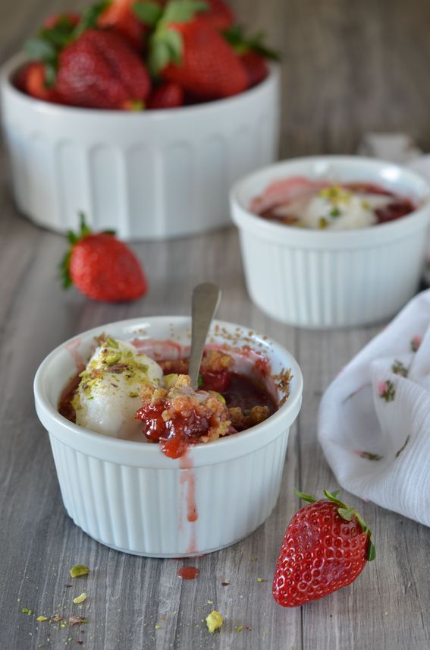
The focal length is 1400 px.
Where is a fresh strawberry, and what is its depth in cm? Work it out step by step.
Location: (320, 551)
Edge pixels: (284, 606), (350, 509)
Span in pixels = √((350 - 284)² + (606 - 509)²) = 117 px
Real span ≈ 3.9 cm
Depth = focal length × real span / span in pixels = 1400 × 3.9 / 117 = 46.7 cm
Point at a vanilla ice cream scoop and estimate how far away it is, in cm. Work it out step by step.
Location: (114, 389)
Edge pixels: (99, 433), (130, 343)
Span in pixels = √((130 - 99)² + (433 - 343)²) = 95 px
Real span ≈ 3.4 cm
Depth = focal length × real span / span in pixels = 1400 × 3.4 / 95 = 50.1 cm
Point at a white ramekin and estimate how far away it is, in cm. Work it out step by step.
Location: (157, 481)
Edge pixels: (50, 437), (280, 481)
Span in pixels = √((280 - 50)² + (481 - 437)²) = 234 px
Real span ≈ 8.1 cm
Depth = focal length × real span / span in pixels = 1400 × 8.1 / 234 = 48.5 cm
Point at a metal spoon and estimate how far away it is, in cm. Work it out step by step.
Location: (201, 324)
Edge pixels: (192, 386), (208, 282)
Span in pixels = √((208 - 192)² + (386 - 282)²) = 105 px
Real span ≈ 4.1 cm
Depth = focal length × real span / span in pixels = 1400 × 4.1 / 105 = 54.7 cm
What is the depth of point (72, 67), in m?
0.720
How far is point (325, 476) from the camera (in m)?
0.546
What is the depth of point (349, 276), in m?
0.648
